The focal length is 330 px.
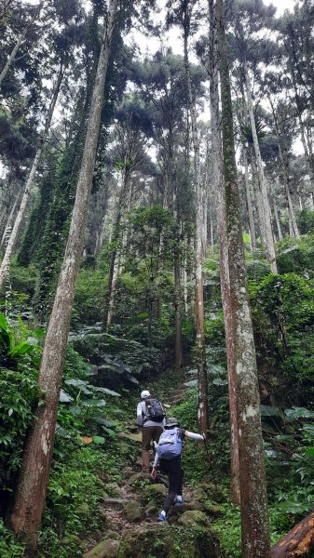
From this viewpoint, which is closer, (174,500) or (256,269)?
(174,500)

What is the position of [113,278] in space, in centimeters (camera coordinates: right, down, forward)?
(-169, -2, 1276)

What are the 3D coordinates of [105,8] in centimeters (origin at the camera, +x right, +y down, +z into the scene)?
(-178, -943, 1154)

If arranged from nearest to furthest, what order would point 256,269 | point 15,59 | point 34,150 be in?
point 256,269 < point 15,59 < point 34,150

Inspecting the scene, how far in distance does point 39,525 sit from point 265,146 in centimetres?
2492

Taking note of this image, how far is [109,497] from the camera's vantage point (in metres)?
5.45

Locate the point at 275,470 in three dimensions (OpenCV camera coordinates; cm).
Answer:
(202, 327, 566)

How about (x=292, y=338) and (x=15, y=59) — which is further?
(x=15, y=59)

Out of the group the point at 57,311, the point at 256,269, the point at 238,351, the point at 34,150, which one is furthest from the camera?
the point at 34,150

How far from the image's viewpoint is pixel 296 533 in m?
3.33

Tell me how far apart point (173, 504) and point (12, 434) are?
286 cm

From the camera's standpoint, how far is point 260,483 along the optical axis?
3.26m

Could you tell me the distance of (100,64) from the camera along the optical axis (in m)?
8.23

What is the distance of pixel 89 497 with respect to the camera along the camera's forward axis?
4.98m

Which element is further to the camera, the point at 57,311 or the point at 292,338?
the point at 292,338

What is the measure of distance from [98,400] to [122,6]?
1200cm

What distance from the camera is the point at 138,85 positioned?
17.9 meters

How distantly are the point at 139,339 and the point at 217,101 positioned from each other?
843cm

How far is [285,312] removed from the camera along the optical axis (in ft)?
24.0

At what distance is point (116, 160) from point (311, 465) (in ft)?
44.3

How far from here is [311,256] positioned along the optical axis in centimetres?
1212

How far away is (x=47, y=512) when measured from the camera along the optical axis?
4.22m

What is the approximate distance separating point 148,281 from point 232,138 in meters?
7.67
